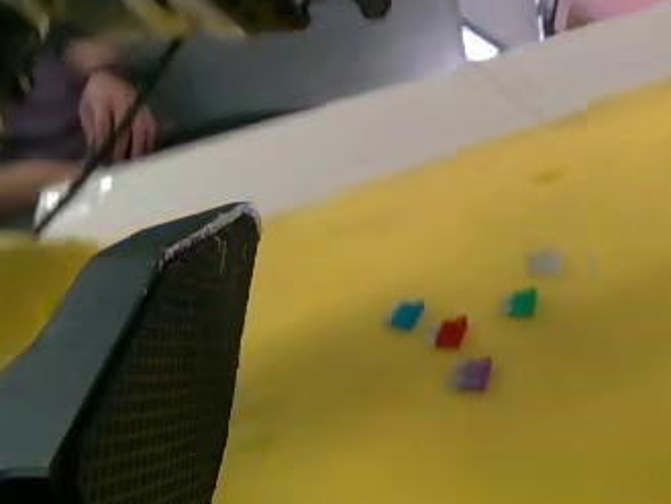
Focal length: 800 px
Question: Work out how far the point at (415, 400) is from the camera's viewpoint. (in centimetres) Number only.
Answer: 36.7

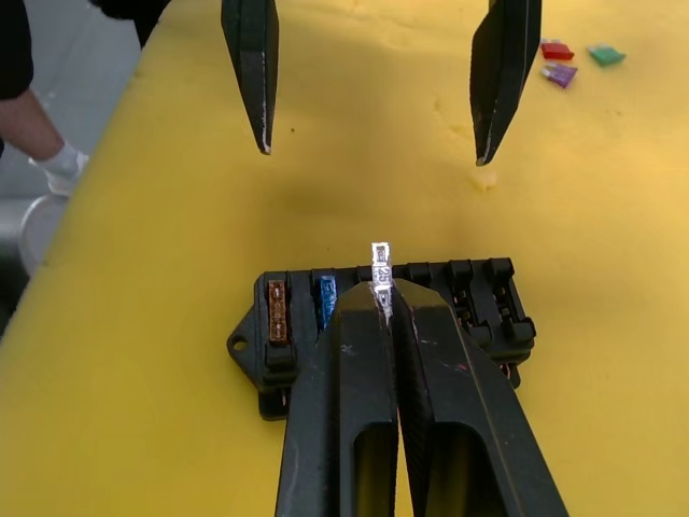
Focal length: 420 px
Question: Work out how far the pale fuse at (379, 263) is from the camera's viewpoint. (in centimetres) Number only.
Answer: 10.4

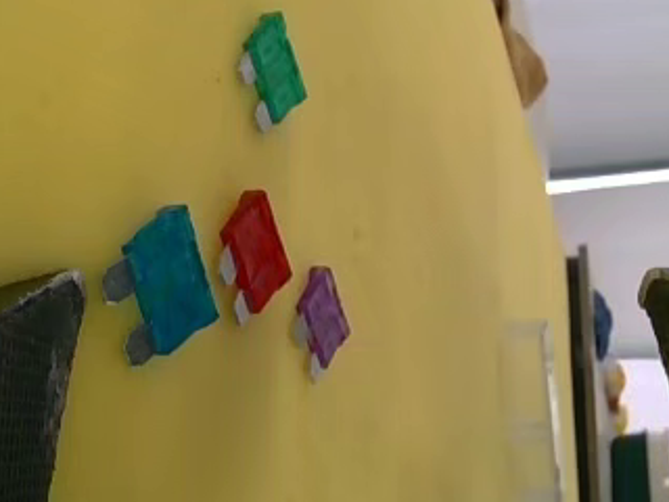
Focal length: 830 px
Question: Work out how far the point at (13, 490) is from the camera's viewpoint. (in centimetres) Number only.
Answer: 7.3

